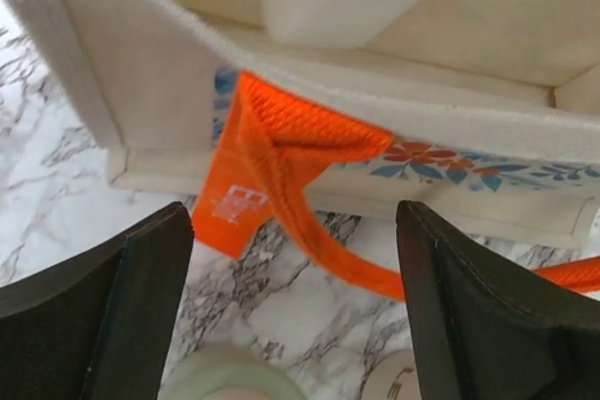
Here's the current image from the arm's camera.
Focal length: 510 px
* **the canvas bag at pixel (551, 85) from gripper fingertips:** 32 cm
